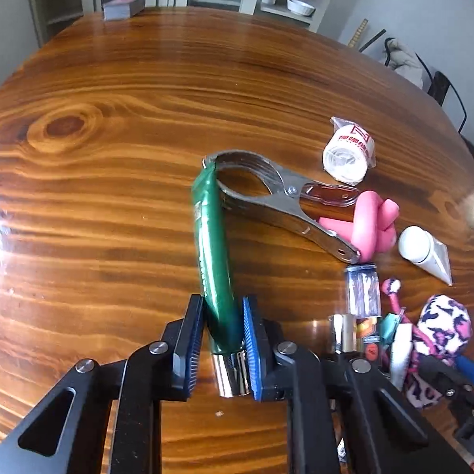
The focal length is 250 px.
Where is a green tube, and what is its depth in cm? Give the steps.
Pixel: (224, 323)
Edges: (198, 262), (228, 257)
Size in pixels = sqrt((228 - 198)^2 + (262 - 257)^2) = 30 px
Actual size ≈ 1.4 cm
Depth = focal length * actual size / size in pixels = 250 * 1.4 / 30 = 11.7 cm
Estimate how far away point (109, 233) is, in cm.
13.8
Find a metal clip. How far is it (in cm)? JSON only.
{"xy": [279, 208], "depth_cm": 13.9}
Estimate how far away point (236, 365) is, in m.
0.10
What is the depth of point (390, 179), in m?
0.20
